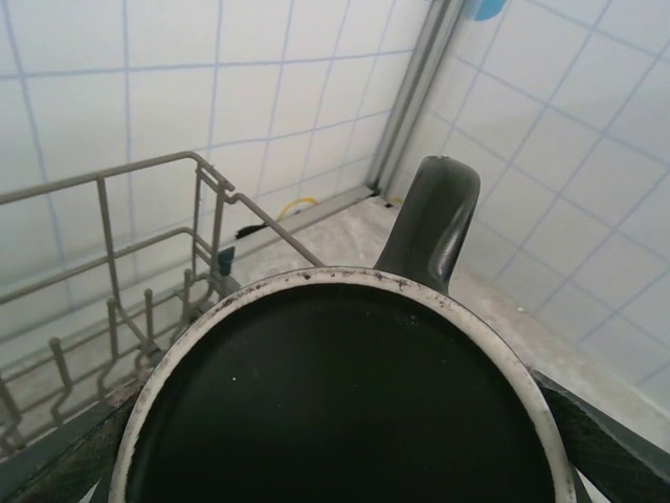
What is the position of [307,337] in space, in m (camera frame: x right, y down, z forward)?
(-0.005, 0.017, 0.081)

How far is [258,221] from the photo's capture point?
19.66 inches

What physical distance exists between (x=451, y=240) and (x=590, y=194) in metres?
0.47

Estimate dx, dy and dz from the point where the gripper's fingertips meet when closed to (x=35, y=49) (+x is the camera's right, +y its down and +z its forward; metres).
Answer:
(-0.173, -0.150, 0.138)

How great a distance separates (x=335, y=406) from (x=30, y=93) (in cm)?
27.6

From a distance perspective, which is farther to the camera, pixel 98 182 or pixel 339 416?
pixel 98 182

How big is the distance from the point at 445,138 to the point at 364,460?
54.6 centimetres

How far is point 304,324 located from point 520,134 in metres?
0.51

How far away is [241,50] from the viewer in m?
0.34

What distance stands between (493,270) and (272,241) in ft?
1.06

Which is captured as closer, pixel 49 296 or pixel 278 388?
pixel 278 388

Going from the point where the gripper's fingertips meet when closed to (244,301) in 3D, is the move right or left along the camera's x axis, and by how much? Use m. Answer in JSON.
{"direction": "left", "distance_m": 0.018}

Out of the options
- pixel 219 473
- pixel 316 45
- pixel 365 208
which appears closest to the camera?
pixel 219 473

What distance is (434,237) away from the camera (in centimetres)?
9.2

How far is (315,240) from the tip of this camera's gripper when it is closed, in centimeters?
40.0

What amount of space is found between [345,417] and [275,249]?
1.280 feet

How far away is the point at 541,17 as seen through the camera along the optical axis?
1.444ft

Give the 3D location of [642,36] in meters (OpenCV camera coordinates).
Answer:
(0.299, -0.210, 0.394)

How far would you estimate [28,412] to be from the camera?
280mm

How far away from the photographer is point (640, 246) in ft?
1.51

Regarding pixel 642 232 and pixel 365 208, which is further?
pixel 365 208

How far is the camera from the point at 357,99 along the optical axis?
1.622 feet

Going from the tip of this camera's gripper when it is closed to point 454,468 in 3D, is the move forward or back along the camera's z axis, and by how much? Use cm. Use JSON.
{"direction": "back", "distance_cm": 1.7}

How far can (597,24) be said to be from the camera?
0.41 metres

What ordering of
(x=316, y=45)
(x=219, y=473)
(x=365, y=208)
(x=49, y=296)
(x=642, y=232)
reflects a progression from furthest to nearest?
(x=365, y=208)
(x=642, y=232)
(x=316, y=45)
(x=49, y=296)
(x=219, y=473)

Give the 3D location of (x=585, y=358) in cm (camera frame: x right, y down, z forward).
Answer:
(29.0, 12.1, 46.7)

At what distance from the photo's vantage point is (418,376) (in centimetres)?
7.9
